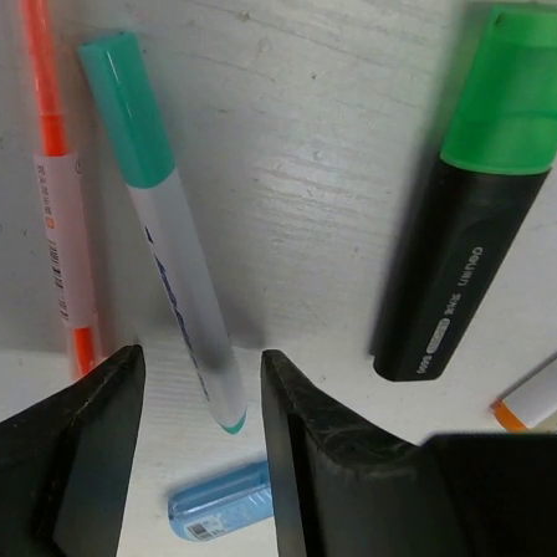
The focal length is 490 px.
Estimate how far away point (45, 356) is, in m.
0.150
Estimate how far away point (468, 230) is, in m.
0.121
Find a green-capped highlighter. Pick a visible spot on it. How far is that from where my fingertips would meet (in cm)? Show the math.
Where the fingertips would meet: at (200, 358), depth: about 14.9 cm
Green-capped highlighter: at (538, 56), depth: about 9.8 cm
Ahead = object depth - fingertip depth = 9.8 - 14.9 = -5.1 cm
Right of the fingertips: about 7.0 cm
Down from the fingertips: about -6.7 cm
Straight-line distance = sqrt(ahead^2 + right^2 + down^2) = sqrt((-5.1)^2 + 7.0^2 + (-6.7)^2) = 10.9 cm
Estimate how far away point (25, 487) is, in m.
0.064
